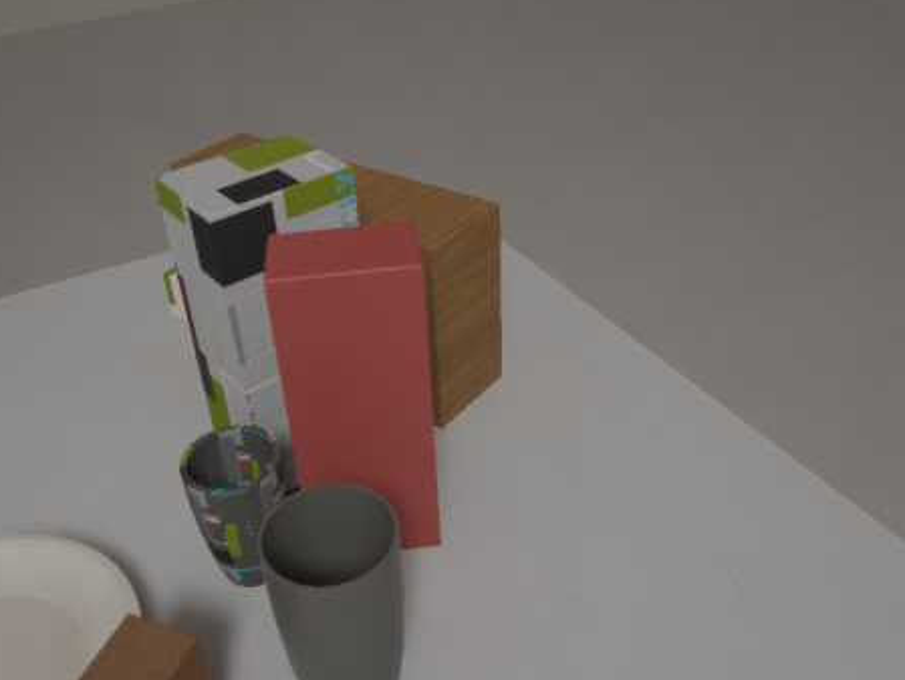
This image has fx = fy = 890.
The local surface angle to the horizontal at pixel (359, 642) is 88°.
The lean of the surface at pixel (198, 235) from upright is 0°.
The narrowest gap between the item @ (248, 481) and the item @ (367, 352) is 0.7 cm.
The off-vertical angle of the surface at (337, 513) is 0°.
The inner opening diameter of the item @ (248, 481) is 4.4 cm.
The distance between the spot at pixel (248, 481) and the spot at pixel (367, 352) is 12.0 cm.
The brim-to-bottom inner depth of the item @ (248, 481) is 7.0 cm.
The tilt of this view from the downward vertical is 55°.
